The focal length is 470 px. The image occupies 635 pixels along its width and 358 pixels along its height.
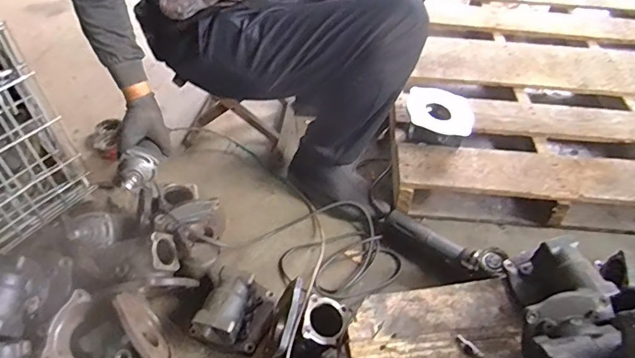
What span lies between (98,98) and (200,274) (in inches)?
30.17

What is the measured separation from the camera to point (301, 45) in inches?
36.05

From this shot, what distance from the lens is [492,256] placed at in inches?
38.92

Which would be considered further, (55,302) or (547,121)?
(547,121)

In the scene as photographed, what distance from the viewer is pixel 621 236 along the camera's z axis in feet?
3.83

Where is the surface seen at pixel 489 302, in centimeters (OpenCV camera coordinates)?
(32.0, 22.9, 87.2)

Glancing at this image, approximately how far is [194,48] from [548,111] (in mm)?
973

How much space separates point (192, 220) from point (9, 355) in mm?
362

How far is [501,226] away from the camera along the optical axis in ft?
3.84

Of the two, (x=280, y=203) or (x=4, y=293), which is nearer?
(x=4, y=293)

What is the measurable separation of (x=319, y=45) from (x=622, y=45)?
4.383 ft

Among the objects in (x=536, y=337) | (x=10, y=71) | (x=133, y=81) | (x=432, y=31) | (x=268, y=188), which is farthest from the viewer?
(x=432, y=31)

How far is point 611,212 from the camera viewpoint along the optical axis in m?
1.23

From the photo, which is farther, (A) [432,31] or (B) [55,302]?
(A) [432,31]

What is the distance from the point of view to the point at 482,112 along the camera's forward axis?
129.3 cm

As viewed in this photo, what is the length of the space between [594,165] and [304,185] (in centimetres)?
73.8

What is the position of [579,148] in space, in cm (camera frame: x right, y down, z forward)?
(77.4, -8.9, 137.2)

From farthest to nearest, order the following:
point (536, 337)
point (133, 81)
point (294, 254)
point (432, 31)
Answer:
point (432, 31), point (294, 254), point (133, 81), point (536, 337)

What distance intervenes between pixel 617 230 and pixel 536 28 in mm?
837

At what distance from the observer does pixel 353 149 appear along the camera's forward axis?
108.3 cm

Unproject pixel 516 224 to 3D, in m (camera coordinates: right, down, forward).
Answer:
(0.502, 0.114, 1.179)

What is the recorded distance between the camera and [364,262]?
3.494ft

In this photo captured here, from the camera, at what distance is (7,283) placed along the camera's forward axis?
0.78 m
